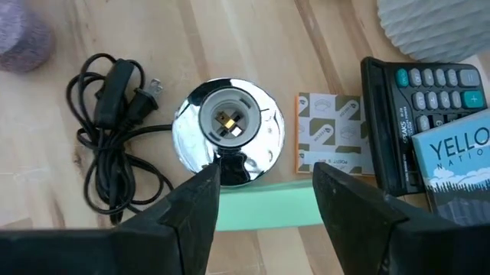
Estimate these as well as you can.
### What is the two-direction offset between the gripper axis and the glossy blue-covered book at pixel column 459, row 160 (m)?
0.168m right and 0.033m down

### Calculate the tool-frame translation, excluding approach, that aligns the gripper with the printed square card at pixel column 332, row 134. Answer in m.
0.071m right and 0.022m down

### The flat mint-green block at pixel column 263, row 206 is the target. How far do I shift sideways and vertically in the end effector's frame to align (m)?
0.004m right and 0.057m down

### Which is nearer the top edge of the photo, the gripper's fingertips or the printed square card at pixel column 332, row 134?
the printed square card at pixel column 332, row 134

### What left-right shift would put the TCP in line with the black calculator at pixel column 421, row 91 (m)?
0.148m right

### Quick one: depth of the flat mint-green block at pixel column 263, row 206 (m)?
0.185m

